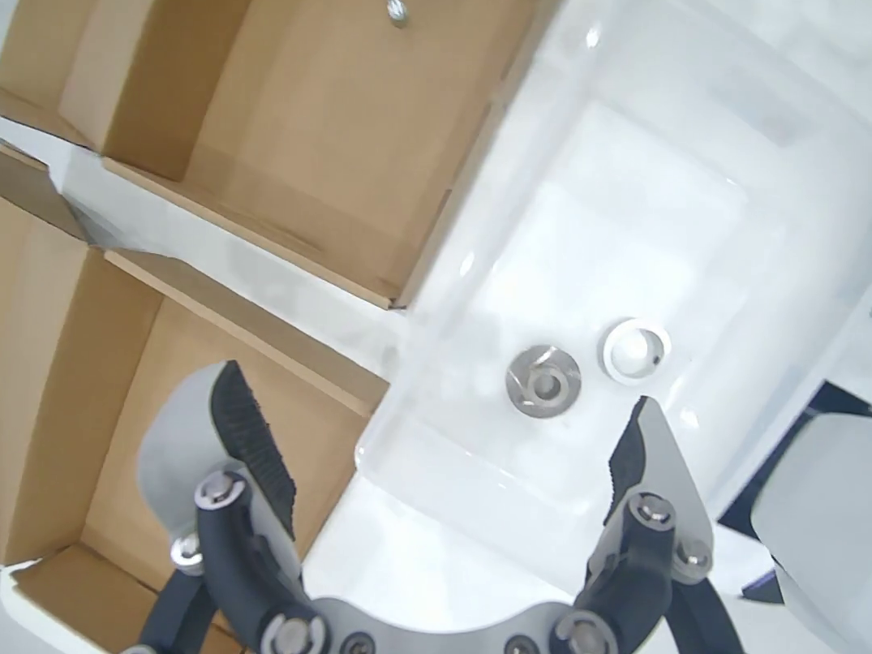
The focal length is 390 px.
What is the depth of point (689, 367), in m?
0.291
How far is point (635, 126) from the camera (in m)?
0.262
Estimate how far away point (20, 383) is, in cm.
28.2
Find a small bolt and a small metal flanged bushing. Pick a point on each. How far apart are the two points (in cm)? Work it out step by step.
Small bolt: at (397, 9), depth ≈ 24.9 cm
Small metal flanged bushing: at (544, 380), depth ≈ 28.2 cm
Offset across the image ≈ 27.2 cm
Depth offset = 28.2 − 24.9 = 3.3 cm
Total distance = √(offset across the image² + depth offset²) = √(27.2² + 3.3²) = 27.4 cm
